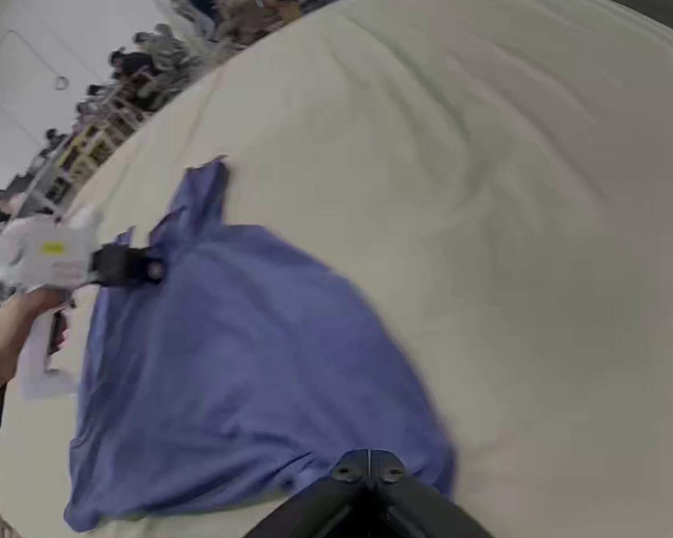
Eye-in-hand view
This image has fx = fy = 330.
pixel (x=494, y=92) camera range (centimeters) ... 30.5
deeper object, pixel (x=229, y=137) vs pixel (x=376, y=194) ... pixel (x=229, y=137)
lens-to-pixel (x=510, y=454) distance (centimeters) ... 14.9
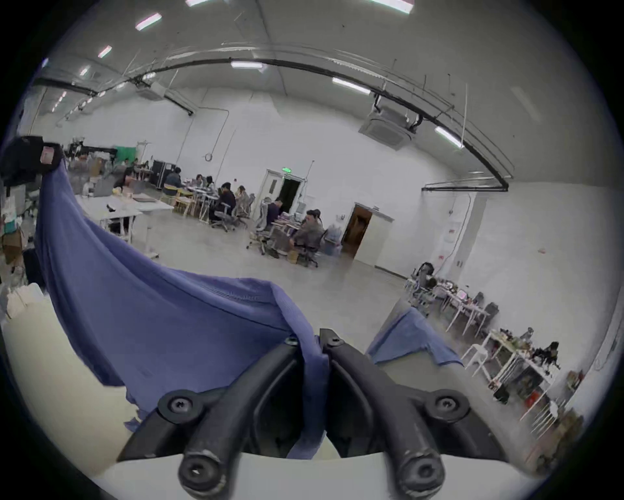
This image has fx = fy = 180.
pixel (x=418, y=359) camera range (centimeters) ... 66.0
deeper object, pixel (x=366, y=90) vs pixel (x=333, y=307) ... pixel (x=366, y=90)
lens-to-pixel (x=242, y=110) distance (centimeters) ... 587.5
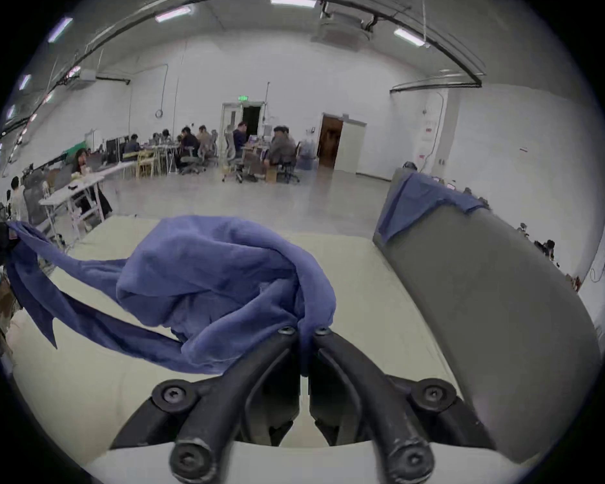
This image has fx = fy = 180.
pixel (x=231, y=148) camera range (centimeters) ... 315.4
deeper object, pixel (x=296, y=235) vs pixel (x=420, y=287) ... pixel (x=296, y=235)
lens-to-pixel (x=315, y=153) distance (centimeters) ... 596.6
